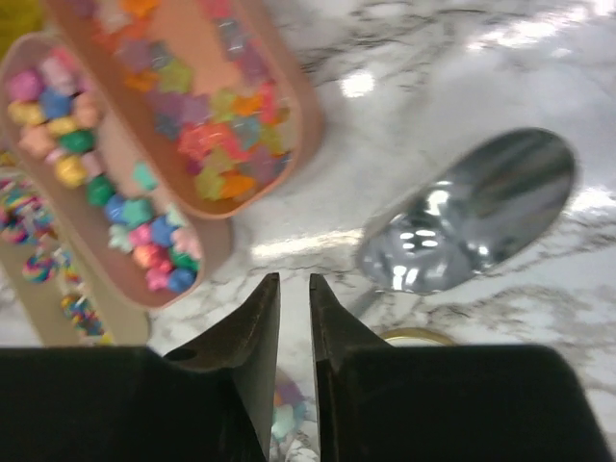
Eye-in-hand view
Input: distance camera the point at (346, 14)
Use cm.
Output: 19.9 cm
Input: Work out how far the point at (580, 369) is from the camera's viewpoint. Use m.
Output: 0.220 m
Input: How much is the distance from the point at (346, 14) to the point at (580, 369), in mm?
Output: 242 mm
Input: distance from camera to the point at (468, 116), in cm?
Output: 19.5 cm
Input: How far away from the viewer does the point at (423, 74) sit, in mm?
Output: 196 mm
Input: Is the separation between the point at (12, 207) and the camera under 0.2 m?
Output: no
